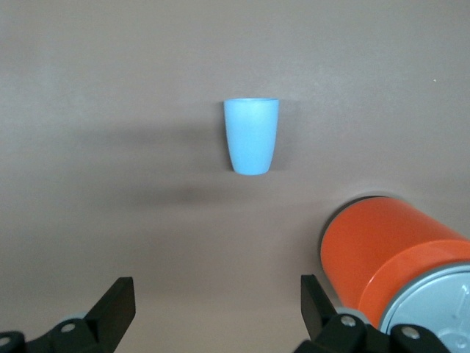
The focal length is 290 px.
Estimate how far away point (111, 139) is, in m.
0.463
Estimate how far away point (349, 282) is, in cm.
35.7
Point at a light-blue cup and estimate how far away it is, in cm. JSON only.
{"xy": [250, 117], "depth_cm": 37.7}
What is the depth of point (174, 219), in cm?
48.9
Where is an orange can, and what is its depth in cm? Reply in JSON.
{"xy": [380, 244], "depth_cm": 34.2}
